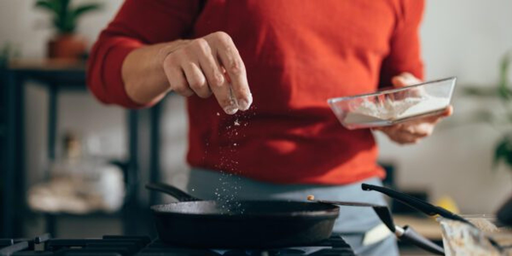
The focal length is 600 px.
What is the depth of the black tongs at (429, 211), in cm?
65.9
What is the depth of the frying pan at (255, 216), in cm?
61.4
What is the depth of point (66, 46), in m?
2.67
